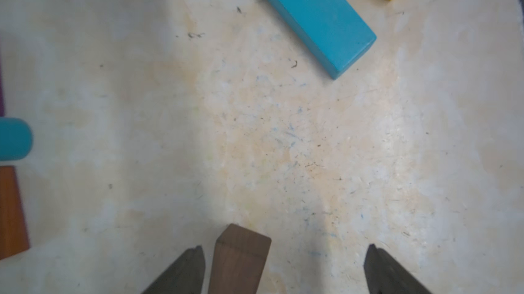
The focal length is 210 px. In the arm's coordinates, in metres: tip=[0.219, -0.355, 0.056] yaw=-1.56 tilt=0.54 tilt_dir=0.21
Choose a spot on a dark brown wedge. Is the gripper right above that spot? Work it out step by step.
Dark brown wedge: at (238, 272)
Where the gripper would land: (284, 228)
Error right in the picture ≈ -0.022 m
Error up in the picture ≈ -0.014 m
Picture right, in the arm's axes = (cos(yaw), sin(yaw)) = (cos(-1.56), sin(-1.56)) = (0.011, -1.000)
Picture up, in the arm's axes = (-sin(yaw), cos(yaw)) = (1.000, 0.011)
Move = error right · picture right + error up · picture up = -0.022 · (0.011, -1.000) + (-0.014) · (1.000, 0.011) = (-0.014, 0.022) m
New position = tip + move = (0.219, -0.355) + (-0.014, 0.022) = (0.205, -0.333) m
Length of the move = √((-0.014)² + 0.022²) = 0.026 m
Lined up (within 0.02 m)? 0.026 ≥ 0.02, so no
